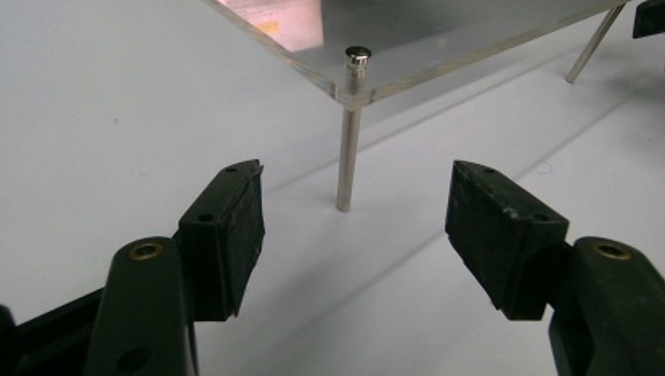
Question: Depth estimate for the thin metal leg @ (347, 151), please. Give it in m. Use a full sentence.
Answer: The thin metal leg @ (347, 151) appears at a camera distance of 0.127 m.

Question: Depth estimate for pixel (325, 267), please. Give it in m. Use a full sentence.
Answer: Pixel (325, 267) appears at a camera distance of 0.134 m.

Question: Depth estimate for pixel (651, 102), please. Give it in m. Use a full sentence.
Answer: Pixel (651, 102) appears at a camera distance of 0.254 m.

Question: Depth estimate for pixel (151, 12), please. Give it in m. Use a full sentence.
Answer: Pixel (151, 12) appears at a camera distance of 0.210 m.

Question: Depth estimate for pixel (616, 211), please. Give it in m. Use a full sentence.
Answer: Pixel (616, 211) appears at a camera distance of 0.181 m.

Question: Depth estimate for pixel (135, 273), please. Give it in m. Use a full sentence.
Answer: Pixel (135, 273) appears at a camera distance of 0.062 m.

